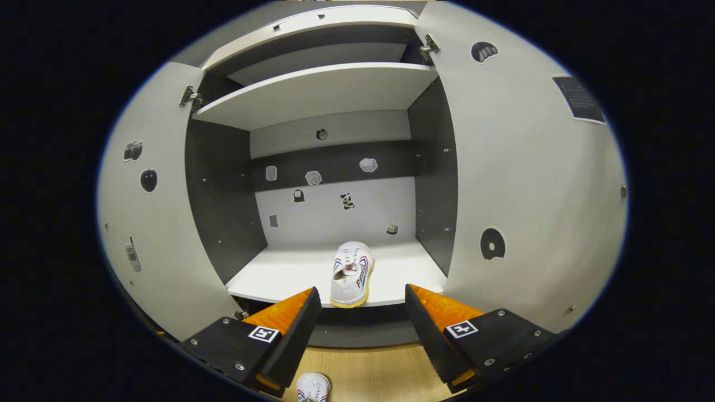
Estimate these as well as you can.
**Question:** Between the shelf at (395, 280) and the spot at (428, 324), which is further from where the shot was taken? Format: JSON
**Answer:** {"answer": "shelf at (395, 280)"}

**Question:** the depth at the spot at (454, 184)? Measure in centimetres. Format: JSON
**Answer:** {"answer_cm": 26.5}

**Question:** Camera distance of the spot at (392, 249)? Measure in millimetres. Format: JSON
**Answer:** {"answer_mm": 481}

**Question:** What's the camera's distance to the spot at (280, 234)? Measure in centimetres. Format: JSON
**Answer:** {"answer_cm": 54.5}

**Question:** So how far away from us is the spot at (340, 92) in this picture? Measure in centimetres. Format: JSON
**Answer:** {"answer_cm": 31.0}

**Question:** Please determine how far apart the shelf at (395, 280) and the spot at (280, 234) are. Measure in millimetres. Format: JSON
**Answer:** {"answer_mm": 401}

